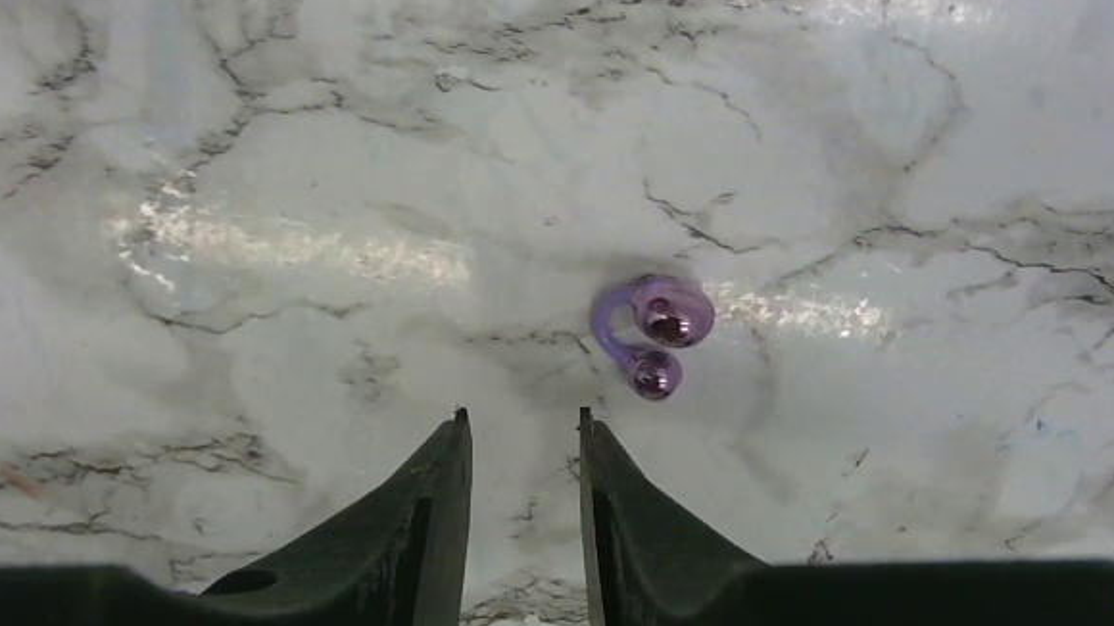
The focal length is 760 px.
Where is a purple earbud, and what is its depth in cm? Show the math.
Pixel: (675, 313)
Edges: (622, 367), (674, 279)
Span in the image = √((674 - 622)² + (367 - 279)²) = 102 px
True span ≈ 2.5 cm
Depth = focal length × true span / span in the image = 760 × 2.5 / 102 = 18.6 cm
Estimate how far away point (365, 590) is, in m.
0.073
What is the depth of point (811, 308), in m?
0.179
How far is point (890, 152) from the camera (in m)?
0.165
